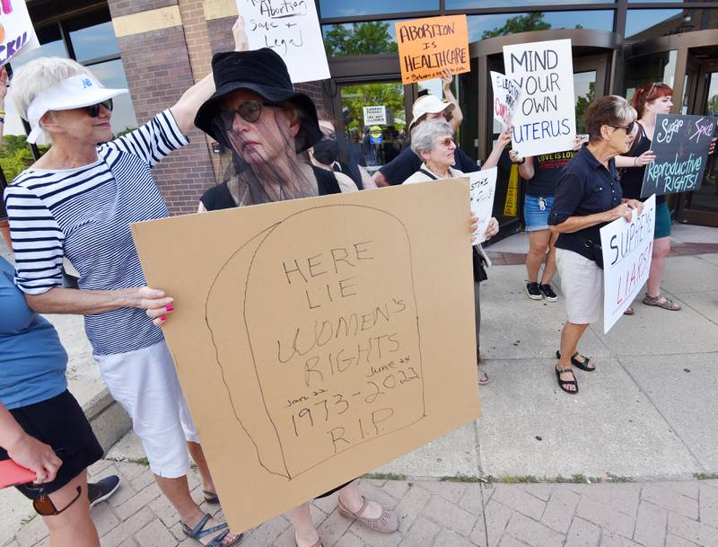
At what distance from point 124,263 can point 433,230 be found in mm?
1110

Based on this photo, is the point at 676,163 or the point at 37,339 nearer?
the point at 37,339

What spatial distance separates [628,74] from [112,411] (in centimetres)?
737

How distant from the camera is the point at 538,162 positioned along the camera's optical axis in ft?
13.1

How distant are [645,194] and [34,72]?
392 cm

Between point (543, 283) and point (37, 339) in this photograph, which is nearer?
point (37, 339)

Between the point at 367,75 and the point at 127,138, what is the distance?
426cm

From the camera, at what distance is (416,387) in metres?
1.34

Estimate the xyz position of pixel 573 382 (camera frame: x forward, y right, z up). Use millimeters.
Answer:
(2725, 1455, -738)

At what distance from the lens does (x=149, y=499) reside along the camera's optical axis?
7.06 feet

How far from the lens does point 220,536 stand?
1.87 m

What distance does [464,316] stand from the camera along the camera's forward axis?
1353 millimetres

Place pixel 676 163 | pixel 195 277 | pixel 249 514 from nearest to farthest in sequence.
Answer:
pixel 195 277 < pixel 249 514 < pixel 676 163

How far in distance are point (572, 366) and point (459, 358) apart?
1.96 m

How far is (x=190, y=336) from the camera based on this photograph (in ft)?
3.29

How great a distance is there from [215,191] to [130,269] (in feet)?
1.58

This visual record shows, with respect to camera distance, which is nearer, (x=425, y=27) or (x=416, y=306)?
(x=416, y=306)

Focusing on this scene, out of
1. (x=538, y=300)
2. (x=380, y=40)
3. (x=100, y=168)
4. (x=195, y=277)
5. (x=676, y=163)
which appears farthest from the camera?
(x=380, y=40)

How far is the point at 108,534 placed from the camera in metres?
1.97

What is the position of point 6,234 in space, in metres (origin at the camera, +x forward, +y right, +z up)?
(2.47, -2.17, 0.24)

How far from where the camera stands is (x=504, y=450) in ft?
7.51

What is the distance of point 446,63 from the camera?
367cm

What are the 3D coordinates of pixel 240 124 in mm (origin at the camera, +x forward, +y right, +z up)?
(1226, -364, 455)
